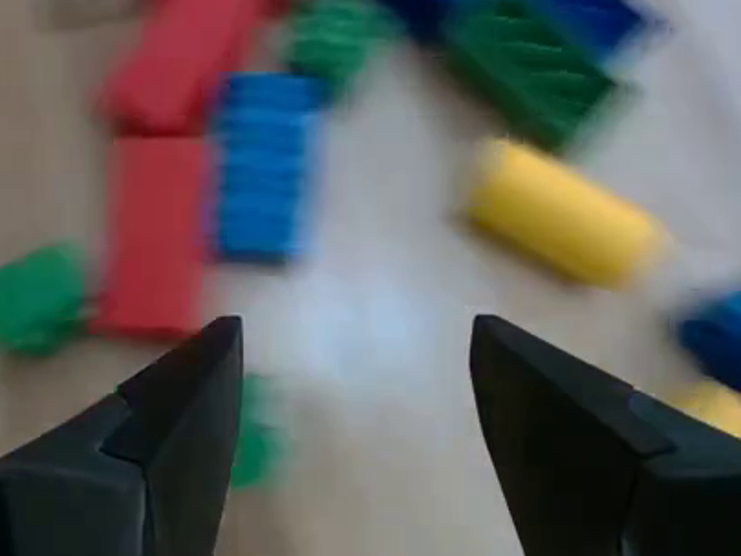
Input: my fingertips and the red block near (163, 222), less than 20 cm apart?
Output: Yes.
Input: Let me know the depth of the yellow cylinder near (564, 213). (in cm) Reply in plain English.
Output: Somewhere near 20 cm.
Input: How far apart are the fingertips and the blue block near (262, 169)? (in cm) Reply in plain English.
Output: roughly 10 cm
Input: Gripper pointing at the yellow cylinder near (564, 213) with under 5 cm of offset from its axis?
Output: No.
